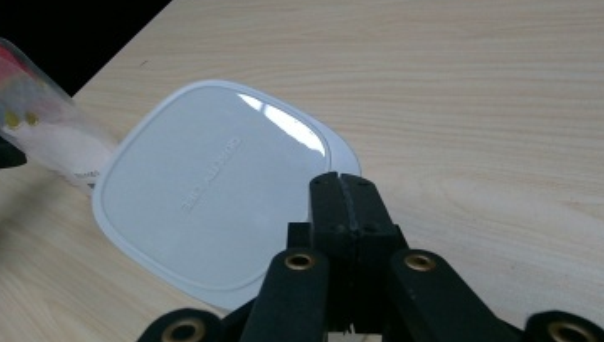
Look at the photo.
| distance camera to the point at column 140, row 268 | 29.5 cm |
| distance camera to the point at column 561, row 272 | 18.2 cm |
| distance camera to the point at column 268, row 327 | 5.4 cm |
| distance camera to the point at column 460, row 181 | 23.5 cm |
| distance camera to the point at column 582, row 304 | 17.0 cm |
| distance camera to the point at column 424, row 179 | 24.6 cm |
